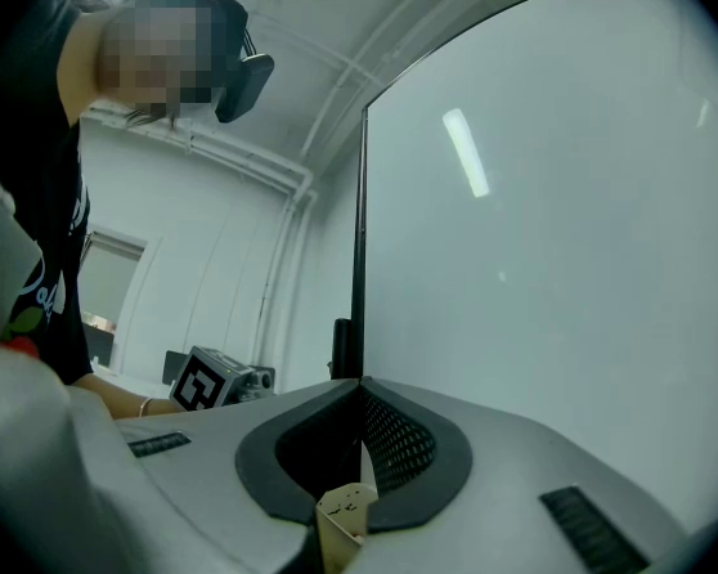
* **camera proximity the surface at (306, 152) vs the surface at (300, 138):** The surface at (306, 152)
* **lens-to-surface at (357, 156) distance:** 5.3 feet
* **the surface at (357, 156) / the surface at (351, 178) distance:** 0.9 feet
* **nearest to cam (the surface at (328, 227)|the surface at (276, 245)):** The surface at (276, 245)
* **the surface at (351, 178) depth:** 5.1 feet
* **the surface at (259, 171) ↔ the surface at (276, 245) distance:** 2.1 feet
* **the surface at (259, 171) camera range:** 4.4 feet
